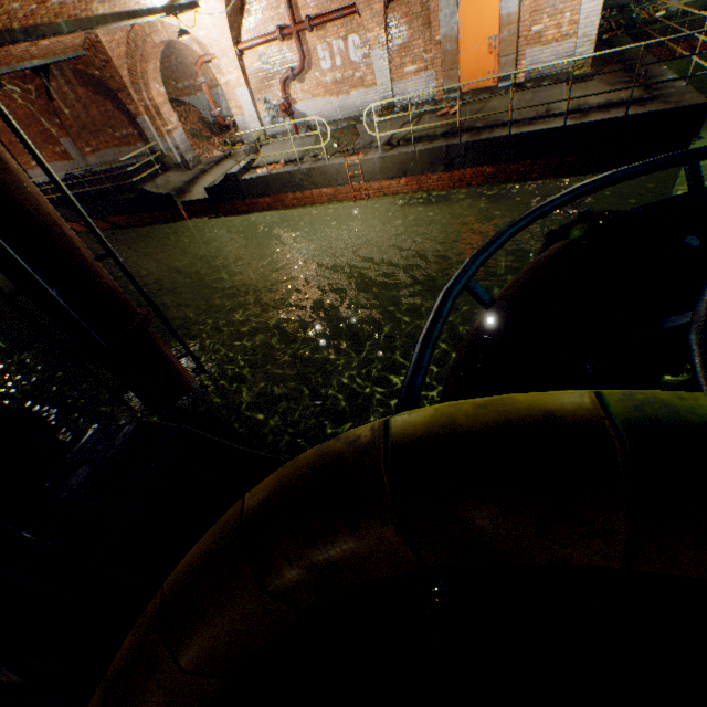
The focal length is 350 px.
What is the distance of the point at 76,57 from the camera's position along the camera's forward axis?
11.9 meters

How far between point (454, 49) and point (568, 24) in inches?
111

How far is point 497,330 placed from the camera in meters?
1.85

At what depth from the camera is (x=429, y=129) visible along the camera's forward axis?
424 inches

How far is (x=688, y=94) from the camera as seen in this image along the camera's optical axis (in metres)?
8.30

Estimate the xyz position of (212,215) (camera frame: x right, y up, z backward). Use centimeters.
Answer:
(-569, 556, -1428)

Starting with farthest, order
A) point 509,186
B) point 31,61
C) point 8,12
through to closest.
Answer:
point 31,61 > point 509,186 > point 8,12

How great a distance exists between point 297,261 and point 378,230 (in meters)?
3.80

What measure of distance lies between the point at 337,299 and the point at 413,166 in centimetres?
561

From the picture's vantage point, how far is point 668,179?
8.90 m

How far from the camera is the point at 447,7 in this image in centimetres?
939

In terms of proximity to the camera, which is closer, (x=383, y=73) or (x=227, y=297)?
(x=383, y=73)

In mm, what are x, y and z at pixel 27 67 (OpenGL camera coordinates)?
(-9732, 8514, -10539)

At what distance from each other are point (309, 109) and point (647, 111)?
31.9 ft

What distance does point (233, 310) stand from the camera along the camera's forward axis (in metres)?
15.9

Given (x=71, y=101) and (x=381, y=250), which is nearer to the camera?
(x=381, y=250)

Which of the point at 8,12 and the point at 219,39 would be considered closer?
the point at 8,12

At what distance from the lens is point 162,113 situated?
46.1ft

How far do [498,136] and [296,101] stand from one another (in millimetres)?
7121

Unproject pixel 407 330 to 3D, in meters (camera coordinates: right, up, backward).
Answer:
(1.88, 0.80, -12.42)

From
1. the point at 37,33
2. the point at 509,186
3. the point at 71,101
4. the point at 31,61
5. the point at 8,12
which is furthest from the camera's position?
the point at 71,101

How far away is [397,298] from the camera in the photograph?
13281 mm

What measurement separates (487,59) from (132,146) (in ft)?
47.8
